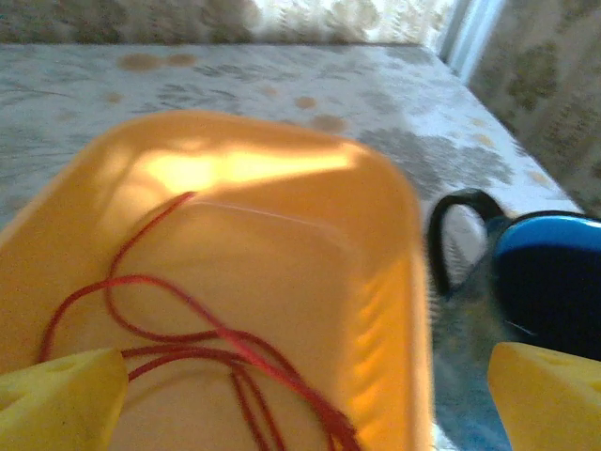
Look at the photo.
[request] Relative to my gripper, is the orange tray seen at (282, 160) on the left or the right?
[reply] Pretty sure it's left.
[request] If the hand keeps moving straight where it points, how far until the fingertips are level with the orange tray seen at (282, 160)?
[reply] About 13.6cm, forward only.
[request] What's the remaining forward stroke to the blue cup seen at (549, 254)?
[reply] Roughly 6.8cm.
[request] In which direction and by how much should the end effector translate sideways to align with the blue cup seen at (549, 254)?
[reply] Probably 10.7cm right.
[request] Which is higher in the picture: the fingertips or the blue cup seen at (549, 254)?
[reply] The blue cup seen at (549, 254) is higher in the picture.
